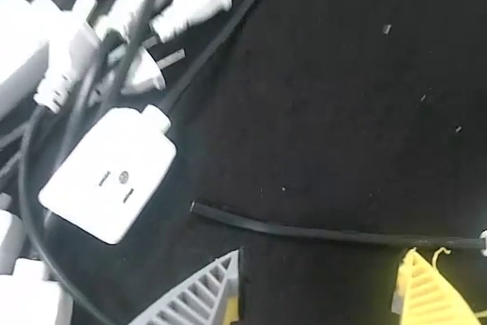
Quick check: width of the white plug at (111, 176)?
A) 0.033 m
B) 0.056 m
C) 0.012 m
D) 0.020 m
A
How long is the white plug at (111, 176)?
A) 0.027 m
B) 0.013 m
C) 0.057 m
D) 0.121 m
C
